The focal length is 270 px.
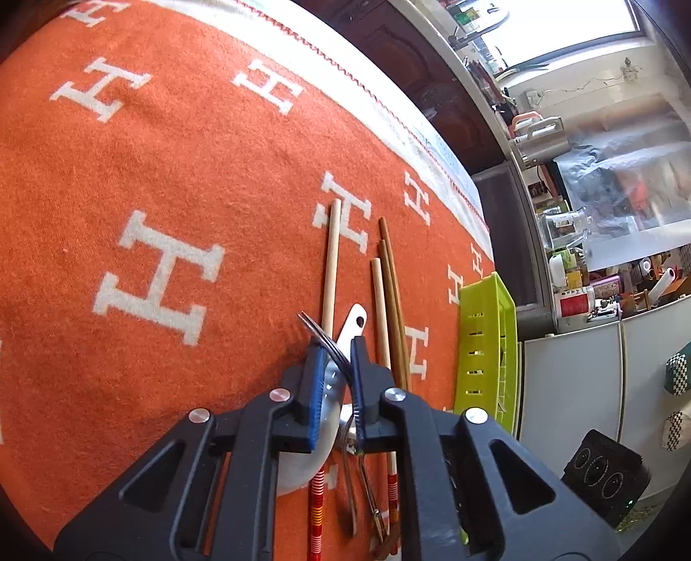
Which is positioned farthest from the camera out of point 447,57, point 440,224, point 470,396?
point 447,57

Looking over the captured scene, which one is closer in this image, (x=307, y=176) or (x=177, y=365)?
(x=177, y=365)

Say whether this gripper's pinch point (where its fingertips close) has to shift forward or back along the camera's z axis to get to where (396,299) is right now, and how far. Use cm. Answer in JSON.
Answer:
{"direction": "forward", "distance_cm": 5.1}

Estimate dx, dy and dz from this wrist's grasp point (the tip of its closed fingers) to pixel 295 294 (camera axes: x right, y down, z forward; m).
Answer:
(-0.021, -0.023, 0.001)

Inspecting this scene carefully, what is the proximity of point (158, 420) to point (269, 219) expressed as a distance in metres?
0.11

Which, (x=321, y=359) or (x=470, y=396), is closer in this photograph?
(x=321, y=359)

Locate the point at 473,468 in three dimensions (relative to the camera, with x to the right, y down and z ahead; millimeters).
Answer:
(36, 52, 49)

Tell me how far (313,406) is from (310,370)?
21 mm

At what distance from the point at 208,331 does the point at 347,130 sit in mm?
182

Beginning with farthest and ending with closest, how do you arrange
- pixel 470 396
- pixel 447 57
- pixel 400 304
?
pixel 447 57, pixel 470 396, pixel 400 304

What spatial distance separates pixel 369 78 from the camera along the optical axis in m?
0.27

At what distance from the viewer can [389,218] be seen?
0.21 m

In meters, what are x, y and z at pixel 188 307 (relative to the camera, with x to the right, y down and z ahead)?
(-0.060, 0.014, 0.094)

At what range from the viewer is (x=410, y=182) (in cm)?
25.1

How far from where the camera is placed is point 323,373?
9.8cm

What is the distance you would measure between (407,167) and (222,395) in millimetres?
257

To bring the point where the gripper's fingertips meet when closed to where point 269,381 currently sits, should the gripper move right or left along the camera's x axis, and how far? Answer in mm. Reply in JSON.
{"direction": "left", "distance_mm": 31}

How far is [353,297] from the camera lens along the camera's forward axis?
6.26 inches

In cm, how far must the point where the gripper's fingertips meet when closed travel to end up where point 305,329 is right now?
1.7

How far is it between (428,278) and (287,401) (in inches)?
7.24

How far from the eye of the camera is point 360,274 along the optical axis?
0.551ft

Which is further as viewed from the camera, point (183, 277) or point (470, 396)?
point (470, 396)

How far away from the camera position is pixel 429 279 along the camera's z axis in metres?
0.23

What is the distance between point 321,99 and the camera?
0.18 m

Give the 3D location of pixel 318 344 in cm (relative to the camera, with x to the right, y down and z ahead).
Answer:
(-0.9, 3.4, 11.9)

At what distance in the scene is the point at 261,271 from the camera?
0.12m

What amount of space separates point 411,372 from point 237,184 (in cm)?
17.2
